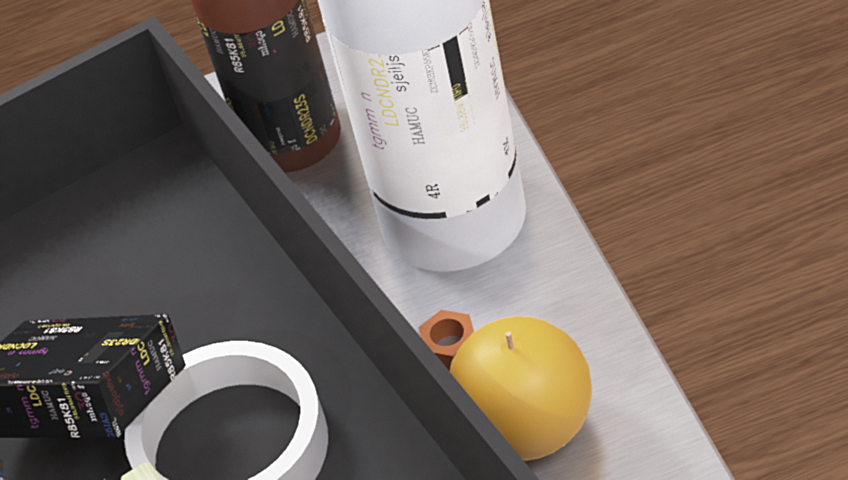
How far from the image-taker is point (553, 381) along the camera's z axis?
79.9cm

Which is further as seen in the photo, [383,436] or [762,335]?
[762,335]

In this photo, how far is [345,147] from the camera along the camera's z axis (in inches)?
38.98

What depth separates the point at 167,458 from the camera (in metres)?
0.869

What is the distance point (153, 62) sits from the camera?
0.981 metres

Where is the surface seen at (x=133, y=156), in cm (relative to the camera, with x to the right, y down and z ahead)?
(-16.0, -4.6, 100.8)

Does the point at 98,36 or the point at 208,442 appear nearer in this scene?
the point at 208,442

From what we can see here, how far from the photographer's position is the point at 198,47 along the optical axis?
2414 millimetres

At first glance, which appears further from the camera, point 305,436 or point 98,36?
point 98,36

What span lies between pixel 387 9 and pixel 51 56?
1.737 metres

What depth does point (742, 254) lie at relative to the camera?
2.035 m

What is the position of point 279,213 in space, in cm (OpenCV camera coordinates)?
(-7.1, -1.3, 90.3)

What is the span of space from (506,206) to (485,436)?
0.179 metres

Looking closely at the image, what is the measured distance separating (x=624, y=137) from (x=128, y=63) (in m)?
1.272

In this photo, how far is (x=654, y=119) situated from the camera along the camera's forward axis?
2.193m

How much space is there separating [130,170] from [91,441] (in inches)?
7.08

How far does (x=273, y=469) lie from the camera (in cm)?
82.5

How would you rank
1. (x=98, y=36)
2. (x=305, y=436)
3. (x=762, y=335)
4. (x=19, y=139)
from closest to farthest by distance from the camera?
(x=305, y=436), (x=19, y=139), (x=762, y=335), (x=98, y=36)

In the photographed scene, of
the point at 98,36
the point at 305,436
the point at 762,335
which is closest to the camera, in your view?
the point at 305,436

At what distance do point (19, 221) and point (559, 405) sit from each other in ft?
1.136

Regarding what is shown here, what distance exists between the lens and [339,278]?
0.854m

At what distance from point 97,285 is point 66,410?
135 mm

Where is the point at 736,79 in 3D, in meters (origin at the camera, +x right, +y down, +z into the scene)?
(0.378, -0.194, 2.214)
